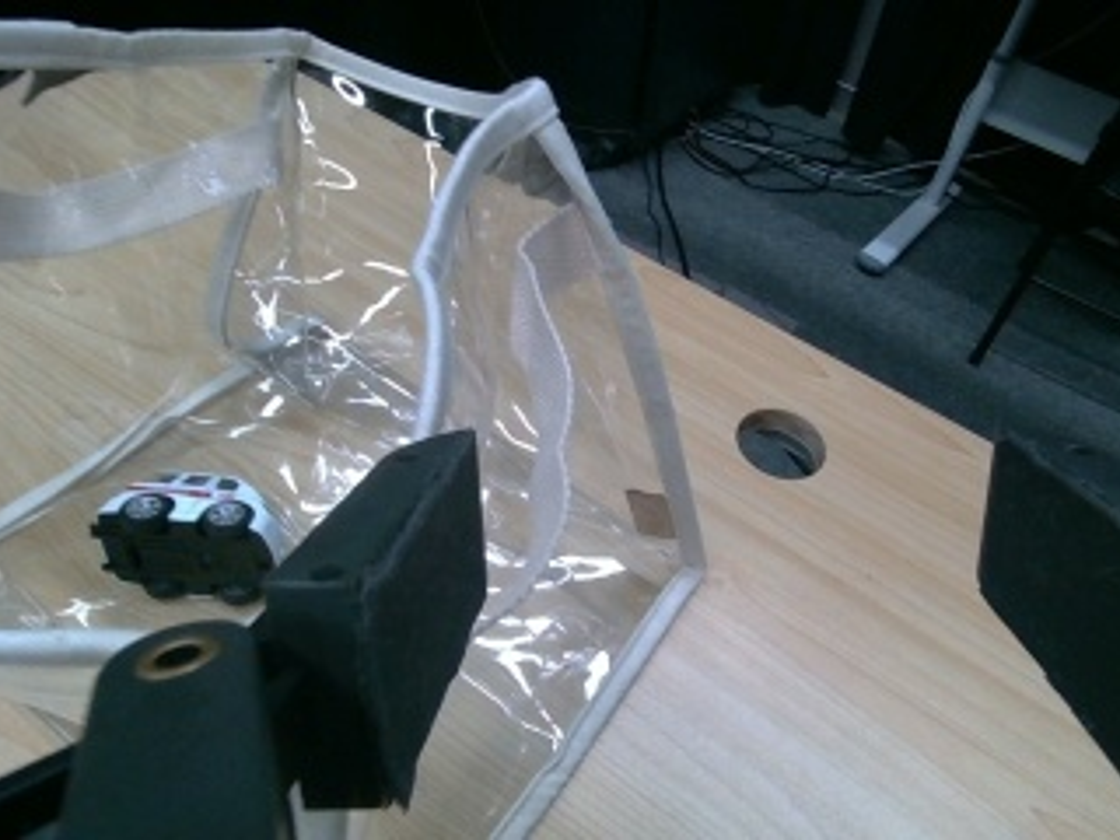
(1) Not the length, the width: how wide is the small toy car near [183, 530]?
a: 0.026 m b: 0.046 m
Solution: b: 0.046 m
(2) How far away from the viewer does the small toy car near [183, 530] sit?
a: 0.132 m b: 0.576 m c: 0.276 m d: 0.063 m
Solution: c: 0.276 m
